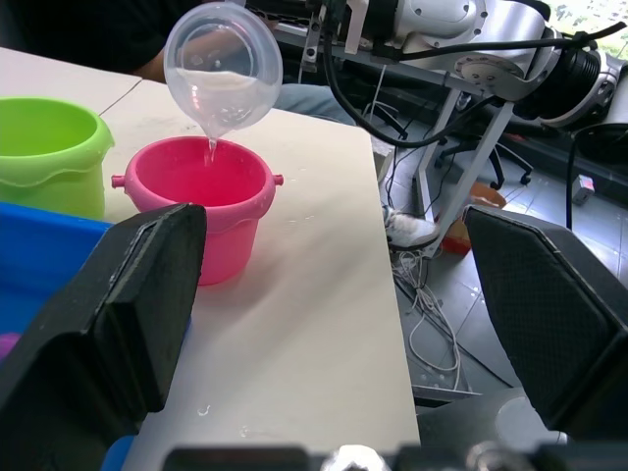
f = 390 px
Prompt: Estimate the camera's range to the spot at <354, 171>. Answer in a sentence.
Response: From where the picture was taken, the spot at <354, 171> is about 54.1 cm away.

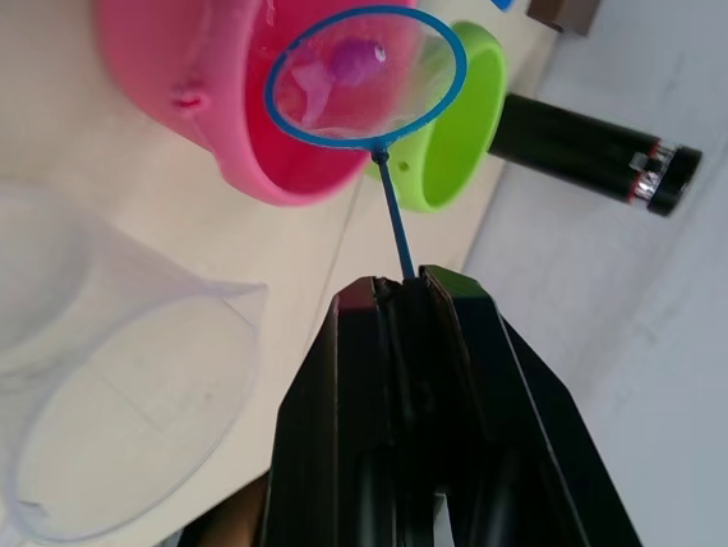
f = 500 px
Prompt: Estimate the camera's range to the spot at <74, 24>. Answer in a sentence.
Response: From where the picture was taken, the spot at <74, 24> is about 18.1 cm away.

